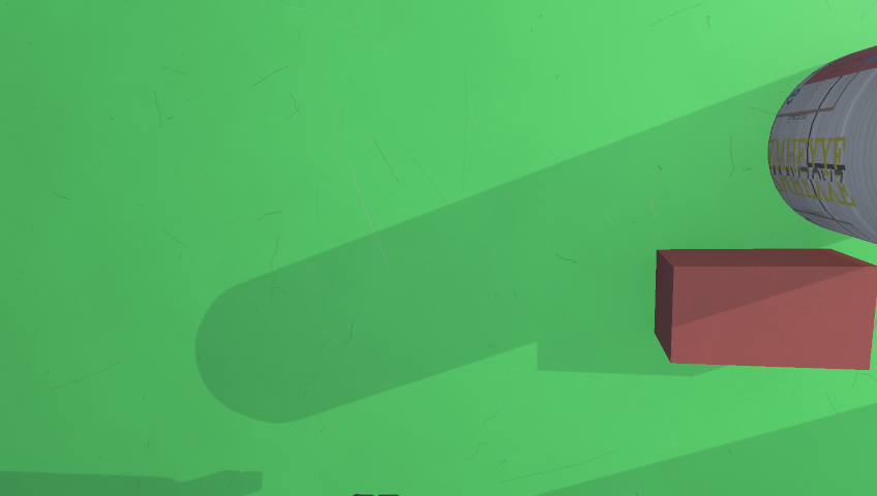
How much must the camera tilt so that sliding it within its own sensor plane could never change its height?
16 deg

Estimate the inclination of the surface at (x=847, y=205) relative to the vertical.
0 deg

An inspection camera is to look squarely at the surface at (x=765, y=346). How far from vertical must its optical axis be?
0 deg

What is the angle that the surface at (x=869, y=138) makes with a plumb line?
0 deg

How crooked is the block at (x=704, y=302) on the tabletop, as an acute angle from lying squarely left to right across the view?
3 deg

